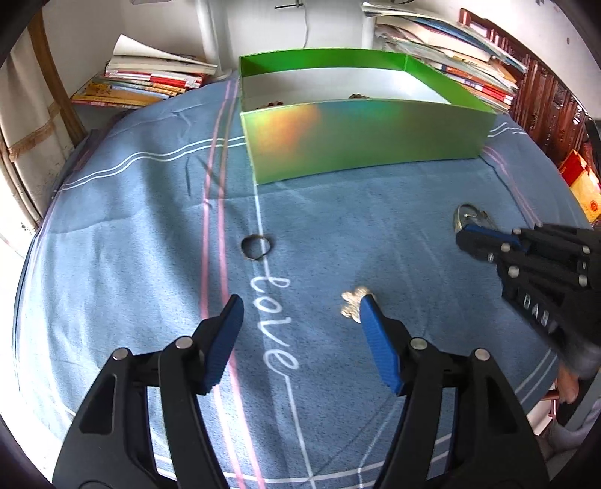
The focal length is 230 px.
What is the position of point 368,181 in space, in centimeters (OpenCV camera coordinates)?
(6.2, -5.2, 19.8)

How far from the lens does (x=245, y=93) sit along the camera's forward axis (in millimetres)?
284

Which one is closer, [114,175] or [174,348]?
[174,348]

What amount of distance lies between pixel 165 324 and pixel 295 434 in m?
0.113

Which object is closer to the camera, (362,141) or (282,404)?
(282,404)

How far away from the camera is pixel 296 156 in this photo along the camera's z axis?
0.588ft

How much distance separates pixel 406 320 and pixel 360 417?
2.74 inches

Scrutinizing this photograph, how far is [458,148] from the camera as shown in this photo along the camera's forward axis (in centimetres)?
20.0

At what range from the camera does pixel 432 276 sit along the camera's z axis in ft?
0.488

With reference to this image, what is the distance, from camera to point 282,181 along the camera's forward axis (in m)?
0.201

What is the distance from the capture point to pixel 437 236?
16.7cm

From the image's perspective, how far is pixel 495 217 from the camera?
0.174 m

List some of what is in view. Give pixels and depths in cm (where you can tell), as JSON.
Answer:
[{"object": "small dark ring", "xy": [256, 246]}, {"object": "blue cloth", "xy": [131, 233], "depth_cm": 17.7}, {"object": "green box", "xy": [360, 138], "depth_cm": 17.5}, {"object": "gold pendant", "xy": [353, 306], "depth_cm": 14.1}]

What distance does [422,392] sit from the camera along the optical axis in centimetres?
5.0

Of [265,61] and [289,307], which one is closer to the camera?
[289,307]

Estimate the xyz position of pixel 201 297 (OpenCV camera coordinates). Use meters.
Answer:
(-0.068, 0.040, 0.146)

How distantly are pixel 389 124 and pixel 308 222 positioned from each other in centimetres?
10.7

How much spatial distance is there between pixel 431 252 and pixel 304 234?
0.100 meters
